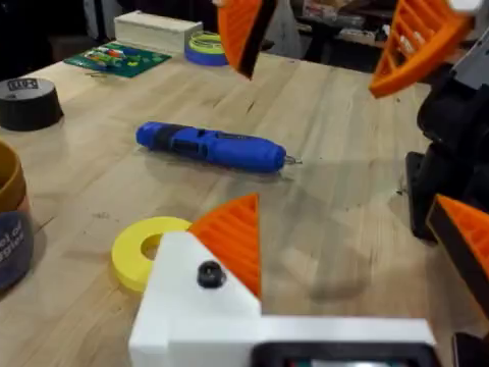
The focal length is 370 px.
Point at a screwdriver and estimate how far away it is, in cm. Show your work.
Pixel: (242, 152)
Edges: (136, 131), (298, 163)
Apparent size = √((298 − 136)² + (163 − 131)²) = 165 px
True size ≈ 22.9 cm
Depth = focal length × true size / apparent size = 370 × 22.9 / 165 = 51.4 cm
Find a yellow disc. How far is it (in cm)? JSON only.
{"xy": [141, 236], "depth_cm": 36.7}
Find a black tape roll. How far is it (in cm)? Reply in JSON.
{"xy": [24, 96], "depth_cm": 52.8}
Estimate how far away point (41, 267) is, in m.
0.344
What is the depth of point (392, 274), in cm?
37.8
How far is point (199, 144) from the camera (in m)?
0.494
